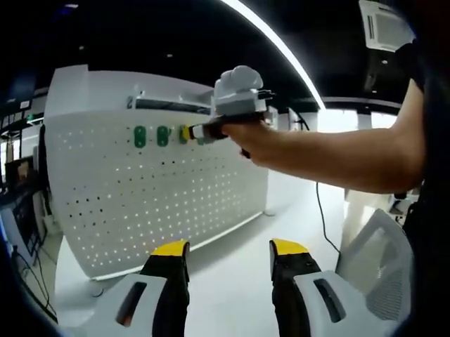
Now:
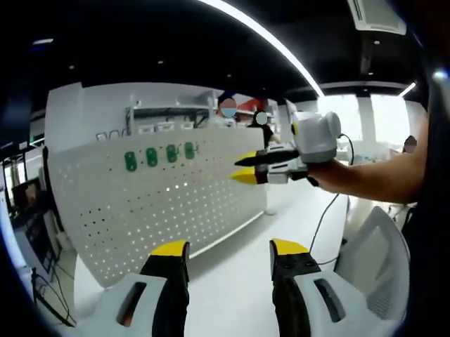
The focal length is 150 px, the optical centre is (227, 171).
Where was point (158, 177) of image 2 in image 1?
[165, 159]
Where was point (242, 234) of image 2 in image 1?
[241, 231]
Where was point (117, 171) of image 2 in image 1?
[122, 145]
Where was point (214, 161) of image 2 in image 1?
[223, 152]
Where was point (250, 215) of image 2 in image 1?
[250, 213]
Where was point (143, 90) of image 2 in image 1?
[148, 81]
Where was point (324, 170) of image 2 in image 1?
moved
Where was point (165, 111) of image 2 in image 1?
[167, 106]
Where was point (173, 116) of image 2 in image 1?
[174, 111]
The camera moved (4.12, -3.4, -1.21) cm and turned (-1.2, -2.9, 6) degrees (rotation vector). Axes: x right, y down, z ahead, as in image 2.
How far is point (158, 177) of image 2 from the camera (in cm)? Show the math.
Same point in image 1: (165, 159)
Lens distortion: too large to triangulate
Estimated depth ≈ 32.8 cm
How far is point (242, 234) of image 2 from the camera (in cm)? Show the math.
Same point in image 1: (241, 231)
Lens distortion: small
Corrected for the turn = (241, 231) rotated by (1.2, 2.9, -6) degrees = (255, 226)
Shift in x = 255 − 242 = 13 px
Pixels from centre = 255 − 227 = 28 px
Depth = (focal length × move right − pixels from centre × move ahead) / shift = (150 × 4.12 − 28 × (-1.21)) / 13 = (618 − (-33.88)) / 13 = 651.88 / 13 = 50.1 cm
